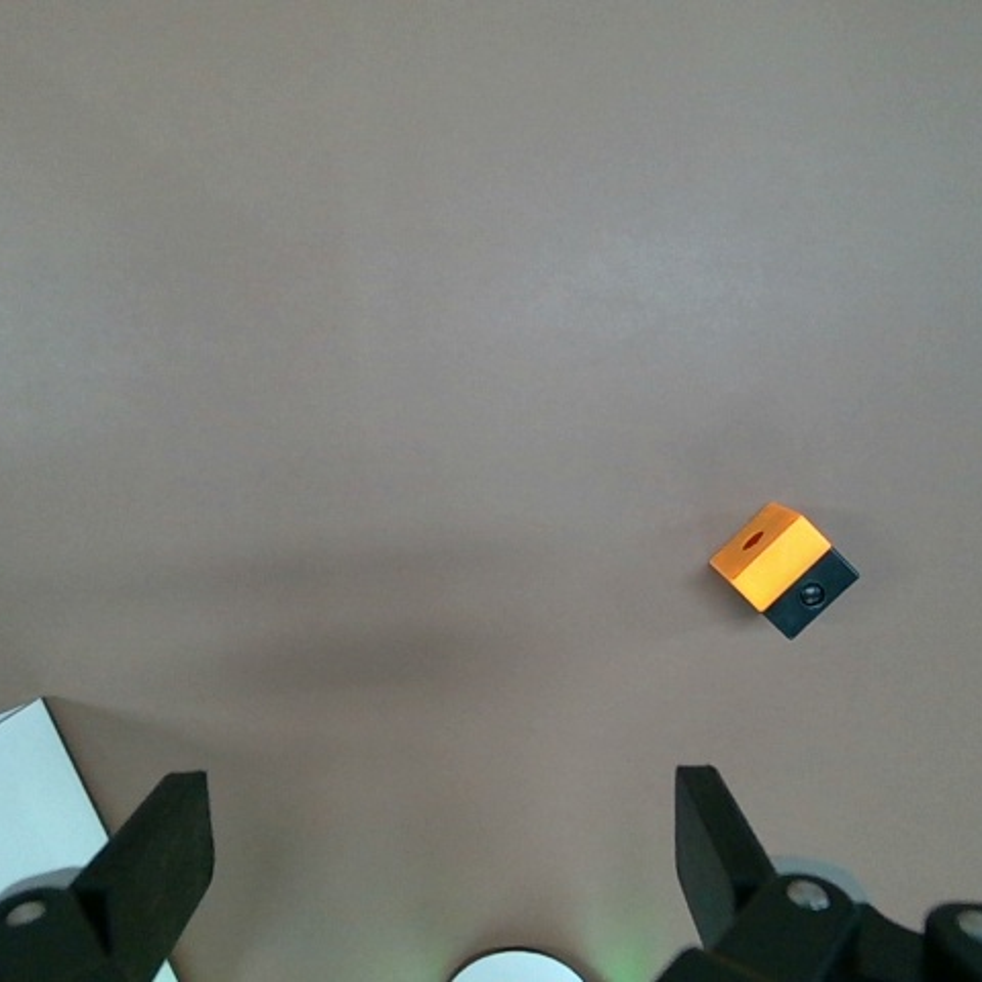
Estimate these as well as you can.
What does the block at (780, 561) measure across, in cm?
9.0 cm, roughly.
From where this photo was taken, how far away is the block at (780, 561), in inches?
Estimated at 22.7 in.
